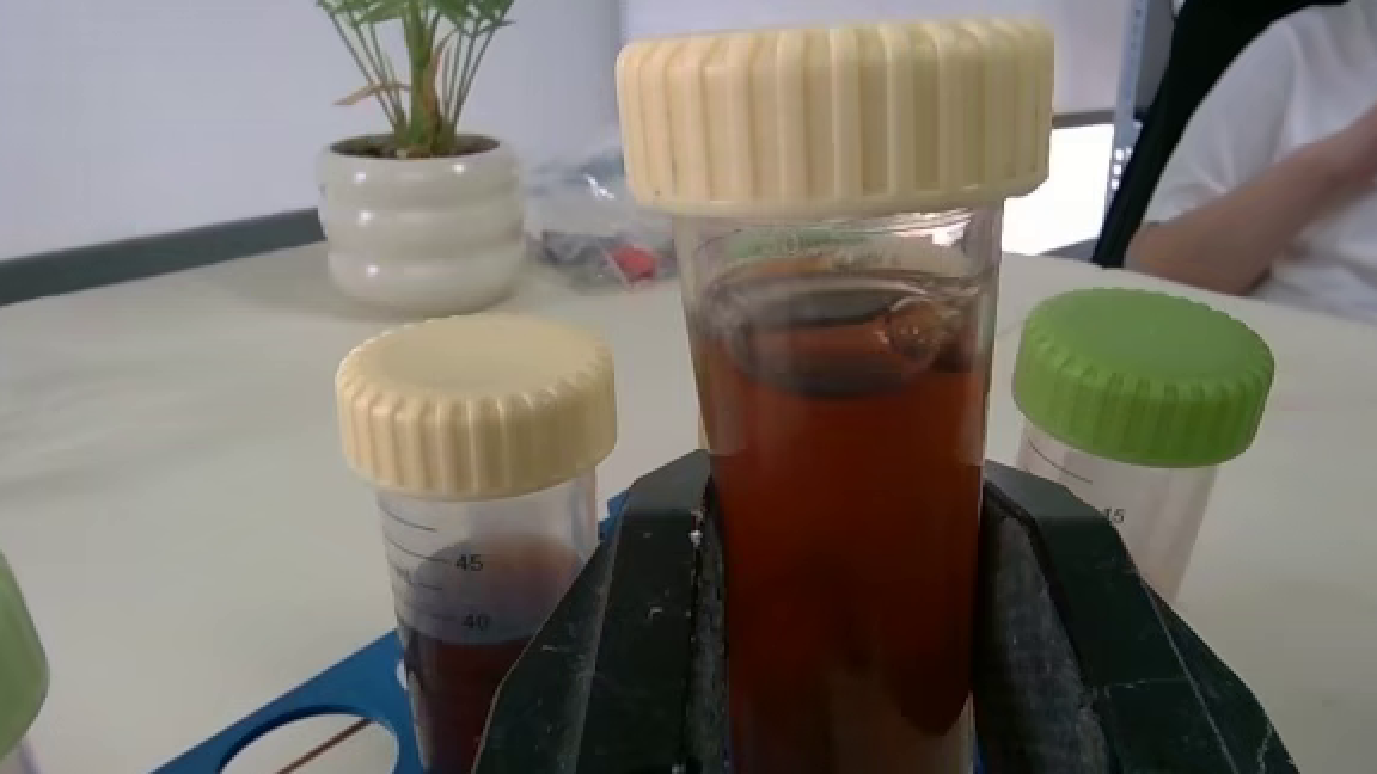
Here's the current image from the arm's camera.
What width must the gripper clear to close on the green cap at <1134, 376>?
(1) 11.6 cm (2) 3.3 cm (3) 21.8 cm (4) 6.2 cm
(2) 3.3 cm
